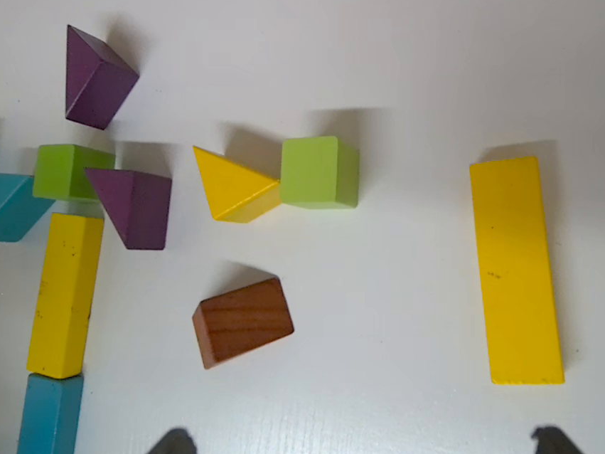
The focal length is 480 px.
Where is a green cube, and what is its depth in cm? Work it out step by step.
Location: (318, 172)
Opposite edges: (281, 172), (358, 172)
Size in pixels = 358 - 281 = 77 px
Actual size ≈ 3.8 cm
Depth = focal length · actual size / size in pixels = 480 · 3.8 / 77 = 23.7 cm
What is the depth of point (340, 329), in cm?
24.6
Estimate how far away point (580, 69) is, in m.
0.226
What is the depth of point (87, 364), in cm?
29.5
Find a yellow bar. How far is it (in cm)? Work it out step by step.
Location: (77, 232)
Opposite edges: (39, 292), (92, 301)
Size in pixels = √((92 - 39)² + (301 - 292)²) = 54 px
Actual size ≈ 3.3 cm
Depth = focal length · actual size / size in pixels = 480 · 3.3 / 54 = 29.3 cm
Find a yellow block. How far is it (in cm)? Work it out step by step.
Location: (522, 350)
Opposite edges: (480, 277), (550, 269)
Size in pixels = √((550 - 480)² + (277 - 269)²) = 70 px
Actual size ≈ 2.9 cm
Depth = focal length · actual size / size in pixels = 480 · 2.9 / 70 = 19.9 cm
